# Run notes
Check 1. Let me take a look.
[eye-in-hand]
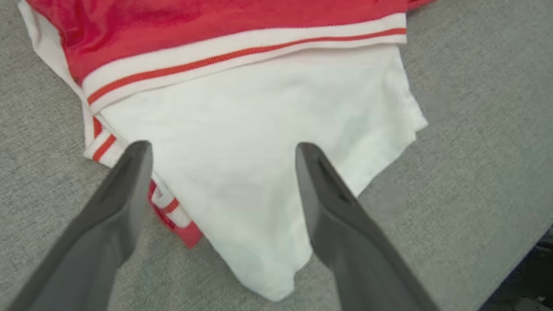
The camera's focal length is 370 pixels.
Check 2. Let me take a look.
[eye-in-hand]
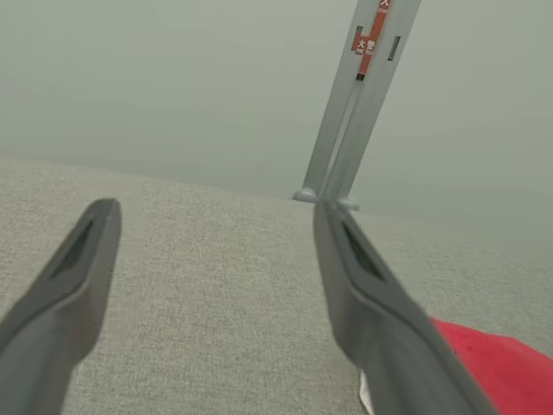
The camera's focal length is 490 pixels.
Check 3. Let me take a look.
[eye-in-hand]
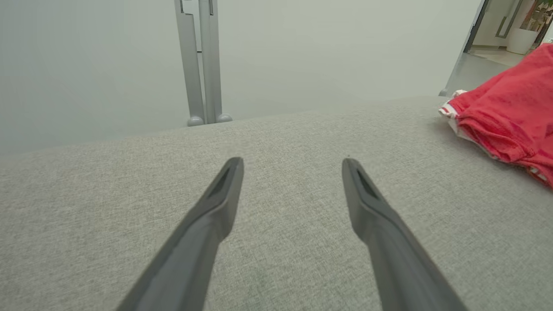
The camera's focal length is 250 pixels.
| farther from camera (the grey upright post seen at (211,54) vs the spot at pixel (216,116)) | spot at pixel (216,116) |
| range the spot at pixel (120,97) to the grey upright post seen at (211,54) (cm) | 21.6 |
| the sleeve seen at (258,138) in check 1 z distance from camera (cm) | 17.5 |
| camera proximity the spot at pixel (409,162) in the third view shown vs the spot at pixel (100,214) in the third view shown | spot at pixel (100,214) in the third view shown |
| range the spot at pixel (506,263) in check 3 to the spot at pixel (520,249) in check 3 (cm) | 2.4 |
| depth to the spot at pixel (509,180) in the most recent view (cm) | 25.0 |
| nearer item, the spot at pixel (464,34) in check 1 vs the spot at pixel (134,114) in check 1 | spot at pixel (134,114) in check 1 |
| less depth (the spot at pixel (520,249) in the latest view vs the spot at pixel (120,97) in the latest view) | spot at pixel (520,249) in the latest view |
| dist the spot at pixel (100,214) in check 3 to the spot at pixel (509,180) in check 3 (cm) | 38.6 |
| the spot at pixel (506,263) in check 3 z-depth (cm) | 16.6 |
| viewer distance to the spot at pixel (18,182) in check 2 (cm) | 37.9 |
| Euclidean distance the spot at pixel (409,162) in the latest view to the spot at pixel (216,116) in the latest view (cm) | 49.1 |
